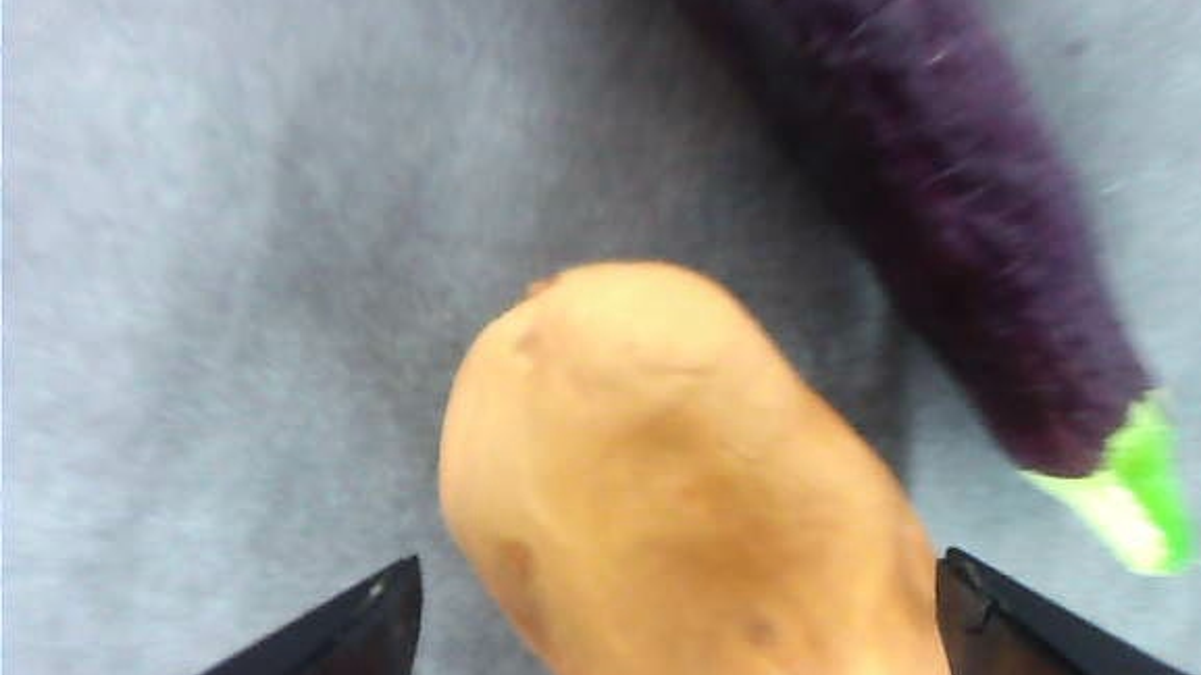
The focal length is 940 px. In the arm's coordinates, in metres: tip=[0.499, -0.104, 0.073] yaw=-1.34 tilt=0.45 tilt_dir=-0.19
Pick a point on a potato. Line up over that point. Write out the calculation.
Potato: pixel (685, 538)
Spot straight below the gripper: (681, 584)
Offset right in the image ≈ 0.000 m
Offset up in the image ≈ 0.006 m
Image right, in the arm's axes = (cos(yaw), sin(yaw)) = (cos(-1.34), sin(-1.34)) = (0.229, -0.973)
Image up, in the arm's axes = (-sin(yaw), cos(yaw)) = (0.973, 0.229)
Move = offset right × image right + offset up × image up = 0.000 × (0.229, -0.973) + 0.006 × (0.973, 0.229) = (0.006, 0.001) m
Goal = tip + move = (0.499, -0.104) + (0.006, 0.001) = (0.505, -0.103) m
Distance to move = √(0.006² + 0.001²) = 0.006 m
Lined up before moving (within 0.02 m)? 0.006 < 0.02, so yes
